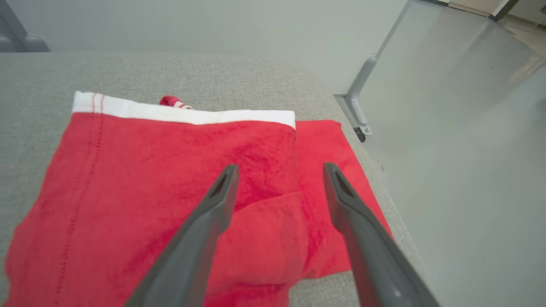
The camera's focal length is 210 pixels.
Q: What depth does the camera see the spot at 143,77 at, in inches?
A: 10.6 inches
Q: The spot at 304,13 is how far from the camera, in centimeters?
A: 56.5 centimeters
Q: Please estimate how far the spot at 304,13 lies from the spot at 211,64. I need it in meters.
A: 0.391 meters
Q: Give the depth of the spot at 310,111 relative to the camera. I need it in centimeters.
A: 30.5 centimeters
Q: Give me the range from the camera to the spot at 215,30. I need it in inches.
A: 21.7 inches
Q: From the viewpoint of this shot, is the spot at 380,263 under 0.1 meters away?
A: yes
